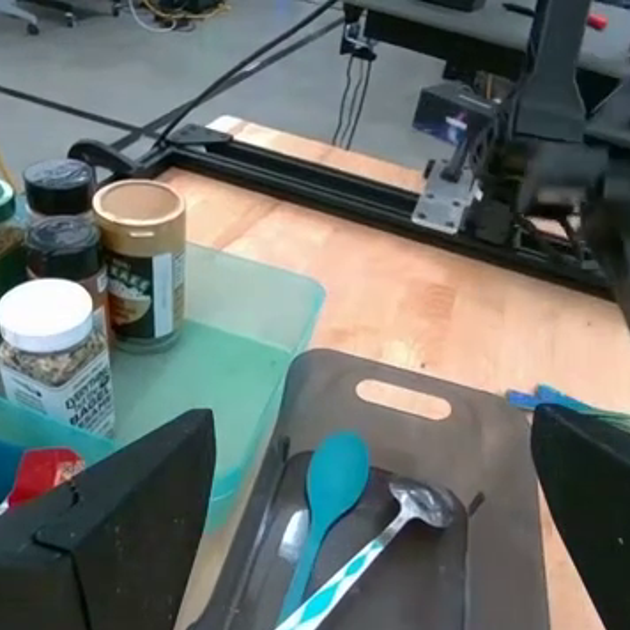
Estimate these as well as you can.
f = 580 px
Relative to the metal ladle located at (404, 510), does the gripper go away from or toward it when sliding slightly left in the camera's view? away from
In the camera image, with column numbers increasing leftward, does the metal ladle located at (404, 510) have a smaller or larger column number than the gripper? smaller
